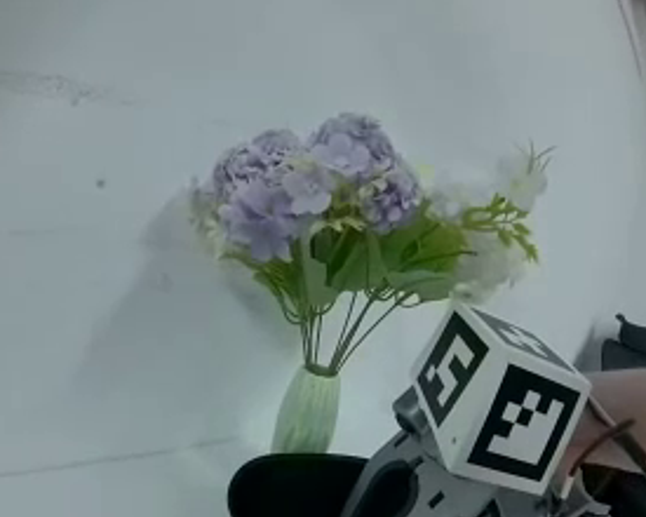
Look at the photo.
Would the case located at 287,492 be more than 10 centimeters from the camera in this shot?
Yes.
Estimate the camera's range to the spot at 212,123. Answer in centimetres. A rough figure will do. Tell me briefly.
28 centimeters from the camera.
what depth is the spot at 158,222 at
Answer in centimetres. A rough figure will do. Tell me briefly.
Around 27 centimeters.
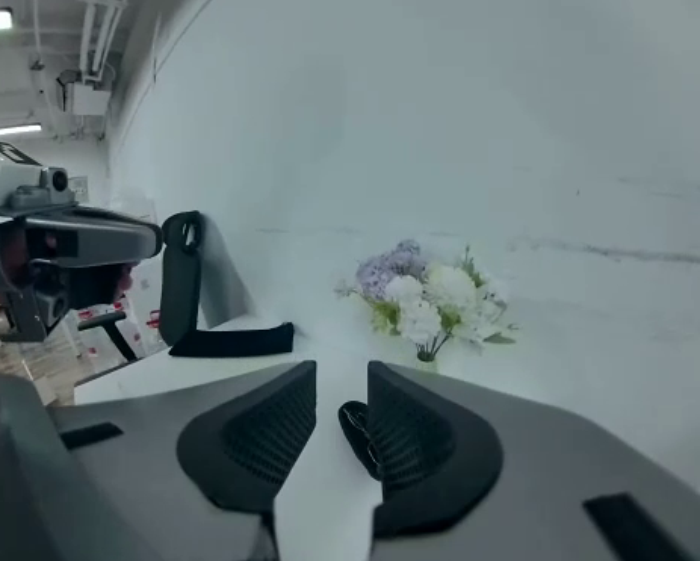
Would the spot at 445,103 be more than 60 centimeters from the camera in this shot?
No.
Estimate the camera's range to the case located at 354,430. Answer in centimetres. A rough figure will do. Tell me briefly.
33 centimeters from the camera.
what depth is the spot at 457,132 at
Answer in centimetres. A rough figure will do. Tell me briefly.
Around 29 centimeters.
